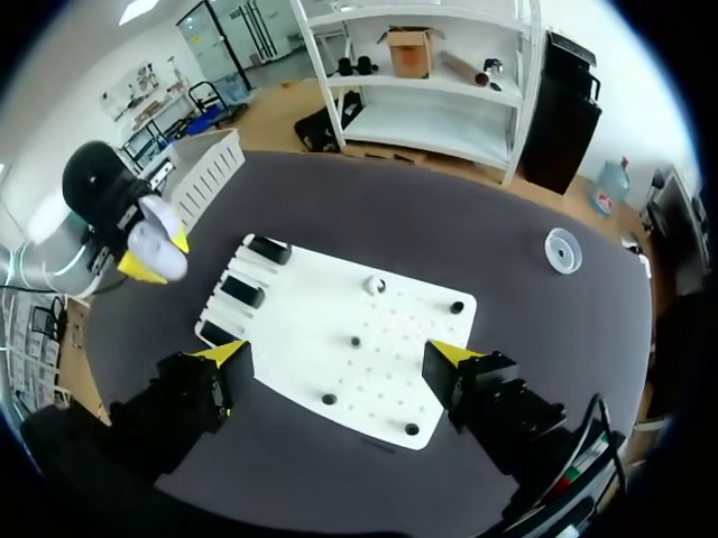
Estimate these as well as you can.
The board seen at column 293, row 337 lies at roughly 231 mm from the camera.
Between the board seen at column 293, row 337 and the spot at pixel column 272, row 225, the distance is 164 mm.
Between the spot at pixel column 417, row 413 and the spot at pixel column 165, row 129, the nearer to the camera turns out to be the spot at pixel column 417, row 413.
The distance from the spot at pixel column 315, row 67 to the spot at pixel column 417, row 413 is 1524 mm.
